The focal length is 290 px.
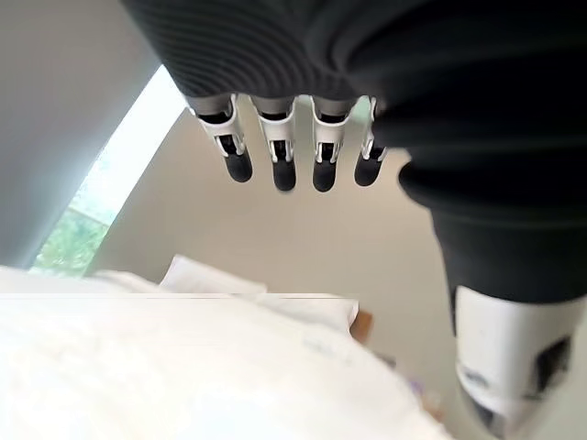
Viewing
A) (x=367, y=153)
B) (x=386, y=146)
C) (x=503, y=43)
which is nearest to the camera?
(x=503, y=43)

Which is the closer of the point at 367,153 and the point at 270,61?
the point at 270,61

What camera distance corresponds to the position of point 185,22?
0.065 metres

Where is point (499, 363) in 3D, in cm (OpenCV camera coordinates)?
(5.7, 3.7, 8.3)

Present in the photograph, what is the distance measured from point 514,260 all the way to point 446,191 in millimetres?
23

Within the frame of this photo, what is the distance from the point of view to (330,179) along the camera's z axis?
198 mm

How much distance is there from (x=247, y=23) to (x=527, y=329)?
0.326 feet

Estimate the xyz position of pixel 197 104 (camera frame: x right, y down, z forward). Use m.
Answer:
(-0.037, -0.048, 0.106)

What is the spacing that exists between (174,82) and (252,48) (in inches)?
1.26

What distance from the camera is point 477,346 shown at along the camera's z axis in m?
0.085

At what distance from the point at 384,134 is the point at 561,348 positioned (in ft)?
0.244

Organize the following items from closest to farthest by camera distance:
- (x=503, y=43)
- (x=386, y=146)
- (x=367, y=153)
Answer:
(x=503, y=43)
(x=386, y=146)
(x=367, y=153)

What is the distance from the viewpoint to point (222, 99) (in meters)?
0.106

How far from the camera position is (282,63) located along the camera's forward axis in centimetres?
7.1

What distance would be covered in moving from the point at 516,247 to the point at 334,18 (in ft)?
0.200

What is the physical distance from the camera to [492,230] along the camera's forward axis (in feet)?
0.213

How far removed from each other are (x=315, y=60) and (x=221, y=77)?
30mm

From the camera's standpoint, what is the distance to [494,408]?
0.300ft

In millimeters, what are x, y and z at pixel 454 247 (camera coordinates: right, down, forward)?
(40, 3, 74)

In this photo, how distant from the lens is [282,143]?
0.162 m

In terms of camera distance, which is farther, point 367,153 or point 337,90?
point 367,153

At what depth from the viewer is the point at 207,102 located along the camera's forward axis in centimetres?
10.3

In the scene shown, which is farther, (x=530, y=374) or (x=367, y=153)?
(x=367, y=153)
